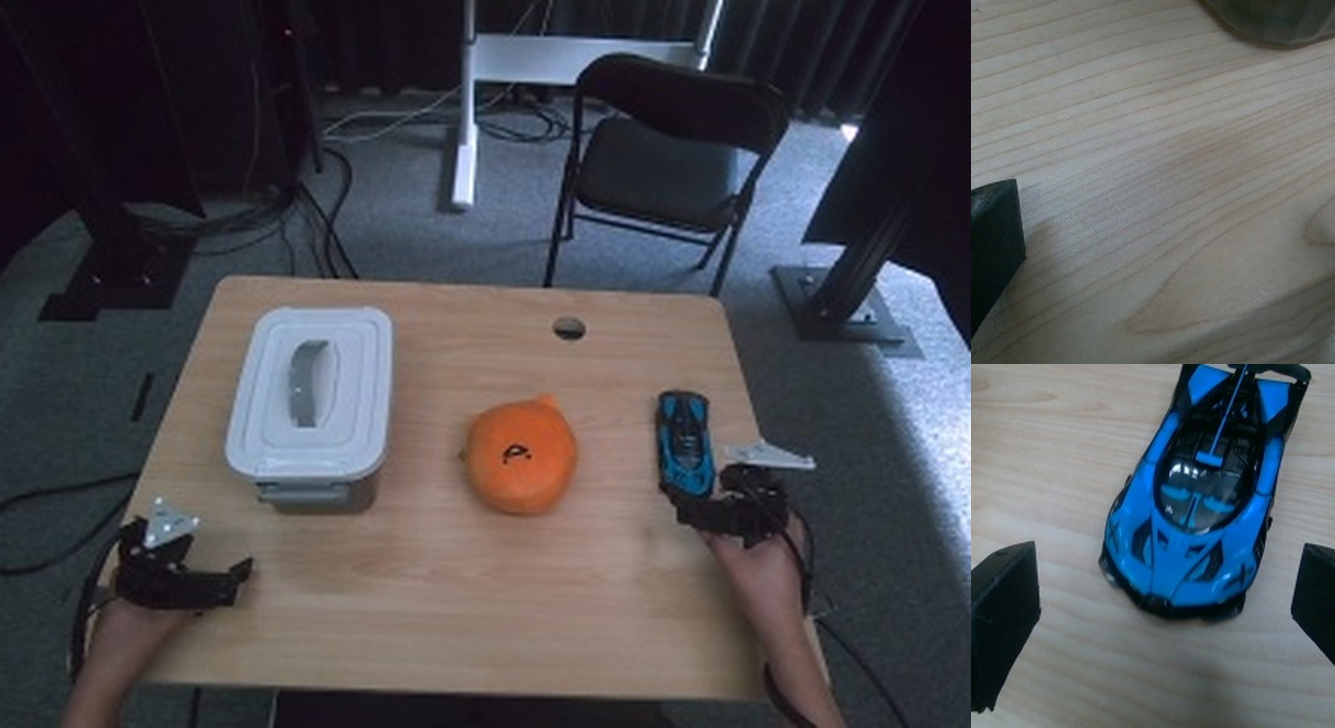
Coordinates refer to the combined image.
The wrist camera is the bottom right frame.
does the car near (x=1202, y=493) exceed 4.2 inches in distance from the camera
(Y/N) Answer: Y
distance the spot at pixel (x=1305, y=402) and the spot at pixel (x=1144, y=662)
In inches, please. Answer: 7.5 inches
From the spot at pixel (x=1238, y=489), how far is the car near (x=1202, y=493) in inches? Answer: 0.7 inches
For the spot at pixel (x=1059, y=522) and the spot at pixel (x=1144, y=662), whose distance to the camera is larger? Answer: the spot at pixel (x=1059, y=522)
